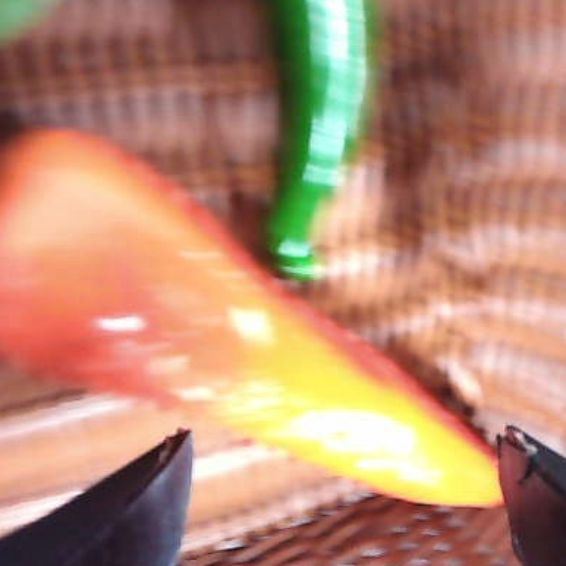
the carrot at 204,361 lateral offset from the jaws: Left by 2.6 centimetres.
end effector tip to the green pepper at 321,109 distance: 6.6 centimetres.
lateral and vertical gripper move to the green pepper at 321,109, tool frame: Left by 0.5 centimetres and up by 6.4 centimetres.
